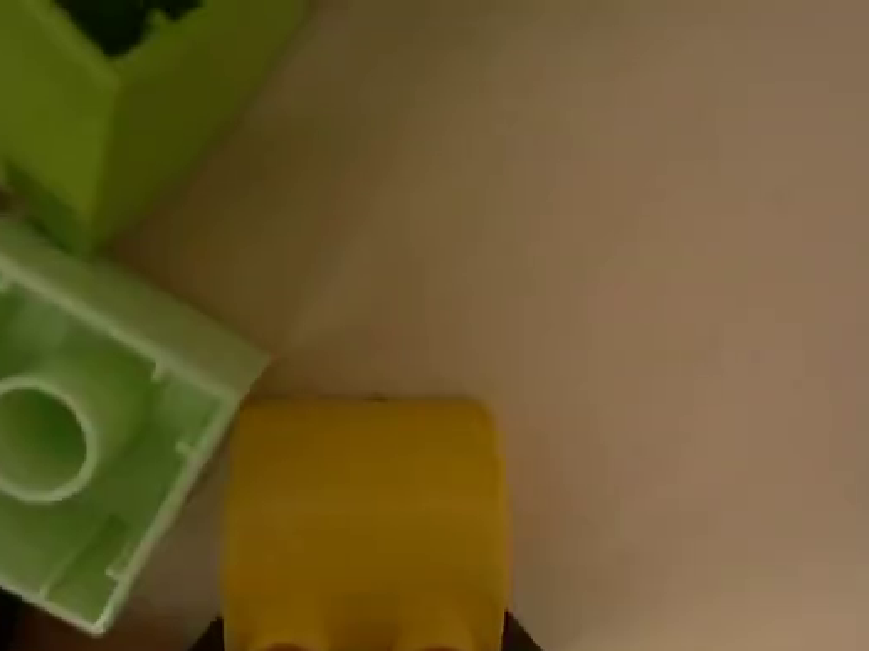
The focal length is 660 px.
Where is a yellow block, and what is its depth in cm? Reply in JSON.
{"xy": [365, 523], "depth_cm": 6.8}
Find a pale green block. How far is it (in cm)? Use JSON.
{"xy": [36, 421], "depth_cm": 6.9}
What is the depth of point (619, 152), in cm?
7.6
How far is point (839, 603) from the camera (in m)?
0.092
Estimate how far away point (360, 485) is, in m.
0.069
